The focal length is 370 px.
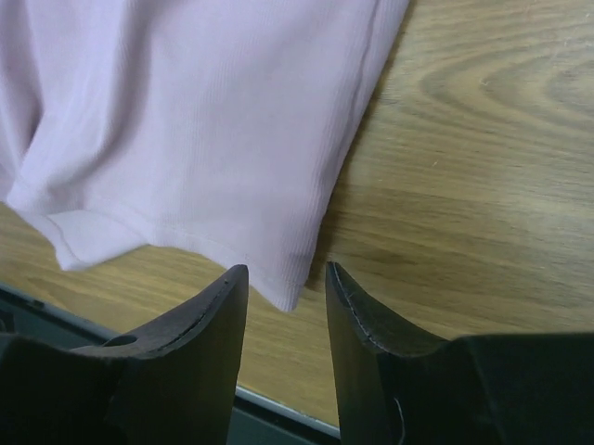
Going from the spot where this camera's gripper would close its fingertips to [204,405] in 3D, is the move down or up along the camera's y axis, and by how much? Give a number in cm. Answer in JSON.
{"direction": "down", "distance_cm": 2.1}

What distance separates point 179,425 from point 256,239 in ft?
0.392

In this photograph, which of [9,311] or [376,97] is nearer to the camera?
[376,97]

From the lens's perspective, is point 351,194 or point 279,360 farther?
point 279,360

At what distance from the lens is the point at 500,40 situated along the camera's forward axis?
126mm

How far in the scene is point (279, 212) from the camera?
17.3cm

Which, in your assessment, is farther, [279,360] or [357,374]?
[279,360]

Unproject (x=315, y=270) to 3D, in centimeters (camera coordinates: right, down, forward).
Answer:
(0.8, 2.3, 18.7)

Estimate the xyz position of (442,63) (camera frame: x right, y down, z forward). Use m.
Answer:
(0.054, -0.060, 0.136)

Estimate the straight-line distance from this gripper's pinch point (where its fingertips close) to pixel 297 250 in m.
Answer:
0.024

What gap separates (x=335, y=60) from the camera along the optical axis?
0.143 metres

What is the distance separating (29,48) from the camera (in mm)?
222

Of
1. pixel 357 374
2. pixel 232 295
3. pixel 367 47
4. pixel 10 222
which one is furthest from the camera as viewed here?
pixel 10 222

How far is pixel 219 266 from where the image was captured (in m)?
0.215

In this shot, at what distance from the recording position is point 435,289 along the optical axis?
0.533ft

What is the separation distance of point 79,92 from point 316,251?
16.3cm

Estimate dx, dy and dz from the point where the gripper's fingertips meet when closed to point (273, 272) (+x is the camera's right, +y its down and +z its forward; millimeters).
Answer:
(-7, 4, 30)

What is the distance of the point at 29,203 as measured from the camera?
0.730 ft

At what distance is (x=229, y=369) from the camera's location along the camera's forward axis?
108 mm

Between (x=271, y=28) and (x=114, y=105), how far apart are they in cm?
9.6

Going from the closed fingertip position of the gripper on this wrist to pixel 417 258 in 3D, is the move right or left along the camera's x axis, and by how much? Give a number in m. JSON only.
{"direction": "right", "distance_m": 0.058}

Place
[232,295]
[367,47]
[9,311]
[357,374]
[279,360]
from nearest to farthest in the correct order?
1. [357,374]
2. [232,295]
3. [367,47]
4. [279,360]
5. [9,311]

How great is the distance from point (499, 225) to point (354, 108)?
0.245 ft

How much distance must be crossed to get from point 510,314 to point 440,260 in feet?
0.117

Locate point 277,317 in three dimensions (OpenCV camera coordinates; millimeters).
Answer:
(-12, 52, 207)

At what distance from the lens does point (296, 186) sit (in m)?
0.166
